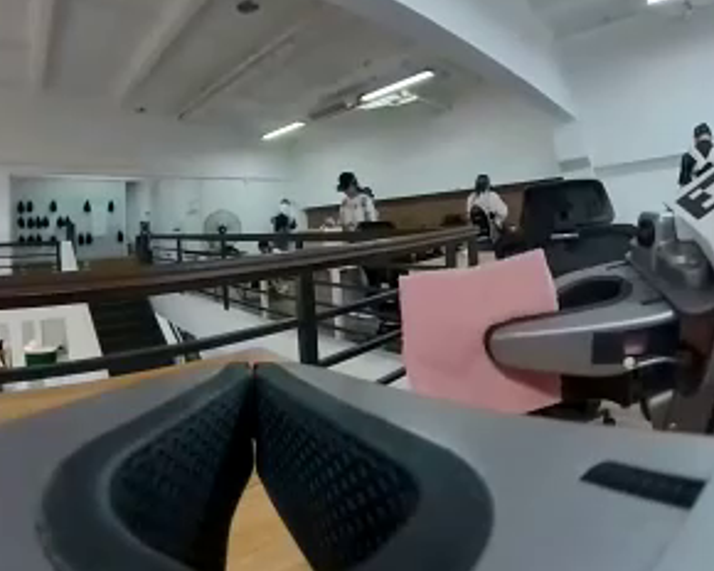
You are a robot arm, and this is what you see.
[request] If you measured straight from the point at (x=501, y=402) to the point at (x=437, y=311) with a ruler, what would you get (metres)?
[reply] 0.070
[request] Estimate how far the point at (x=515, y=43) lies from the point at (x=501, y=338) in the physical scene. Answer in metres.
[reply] 3.585
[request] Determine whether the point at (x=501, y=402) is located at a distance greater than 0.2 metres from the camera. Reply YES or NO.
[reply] YES
